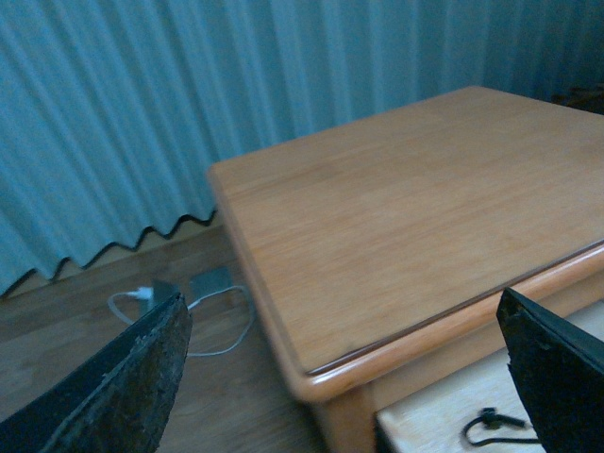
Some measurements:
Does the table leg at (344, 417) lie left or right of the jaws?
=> right
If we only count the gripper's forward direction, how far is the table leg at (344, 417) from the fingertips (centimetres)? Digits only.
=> 10.5
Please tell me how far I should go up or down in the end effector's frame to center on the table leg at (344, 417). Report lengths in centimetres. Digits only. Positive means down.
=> +21.0
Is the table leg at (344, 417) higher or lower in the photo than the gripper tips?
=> lower
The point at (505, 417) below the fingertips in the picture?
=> yes
